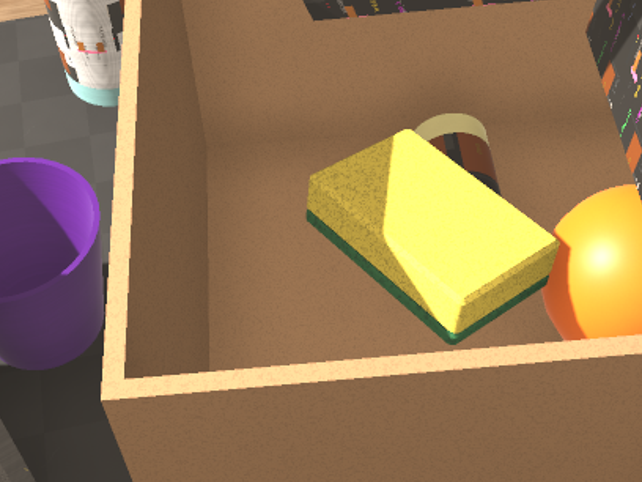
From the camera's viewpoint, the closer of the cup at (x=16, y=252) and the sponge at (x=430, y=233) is the sponge.
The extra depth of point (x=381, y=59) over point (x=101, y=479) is 80 millimetres.
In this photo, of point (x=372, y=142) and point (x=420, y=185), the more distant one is point (x=372, y=142).
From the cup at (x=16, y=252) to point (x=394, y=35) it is 236 millimetres.
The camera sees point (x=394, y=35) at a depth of 582 millimetres.
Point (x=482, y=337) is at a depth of 552 millimetres.
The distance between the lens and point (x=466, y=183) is 438 millimetres.
